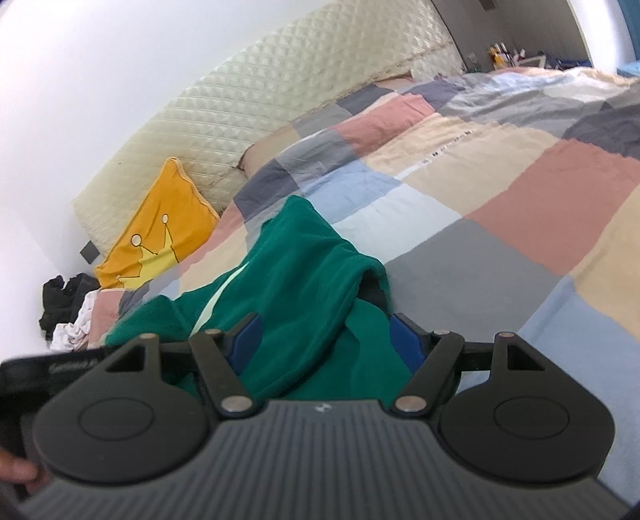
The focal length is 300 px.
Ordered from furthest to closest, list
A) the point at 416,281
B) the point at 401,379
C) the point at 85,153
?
the point at 85,153 → the point at 416,281 → the point at 401,379

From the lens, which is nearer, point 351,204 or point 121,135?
point 351,204

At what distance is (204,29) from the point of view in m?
0.854

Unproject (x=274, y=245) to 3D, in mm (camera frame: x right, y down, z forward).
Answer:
(-65, -1, 371)

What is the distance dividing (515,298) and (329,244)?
0.213 metres

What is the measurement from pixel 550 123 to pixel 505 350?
506mm

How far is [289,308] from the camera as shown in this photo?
30.3cm

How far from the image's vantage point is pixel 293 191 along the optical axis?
0.711m

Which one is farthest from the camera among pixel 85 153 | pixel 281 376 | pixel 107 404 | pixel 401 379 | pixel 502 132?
pixel 85 153

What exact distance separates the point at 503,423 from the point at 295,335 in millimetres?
236

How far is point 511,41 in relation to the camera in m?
0.962

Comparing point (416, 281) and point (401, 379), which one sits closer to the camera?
point (401, 379)

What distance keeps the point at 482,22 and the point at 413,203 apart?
1.228 m

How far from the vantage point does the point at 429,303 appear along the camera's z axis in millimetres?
256

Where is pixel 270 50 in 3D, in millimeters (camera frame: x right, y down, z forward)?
(-200, -707, 882)

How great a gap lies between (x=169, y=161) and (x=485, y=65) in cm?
137.4

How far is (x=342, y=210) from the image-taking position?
1.764 ft

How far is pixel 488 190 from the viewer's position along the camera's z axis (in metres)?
0.355

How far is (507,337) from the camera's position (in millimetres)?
81

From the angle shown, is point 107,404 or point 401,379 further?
point 401,379

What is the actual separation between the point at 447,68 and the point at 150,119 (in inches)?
46.95

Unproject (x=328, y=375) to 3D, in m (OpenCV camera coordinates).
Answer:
(0.001, 0.104, 0.224)

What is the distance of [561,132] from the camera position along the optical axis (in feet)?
1.099
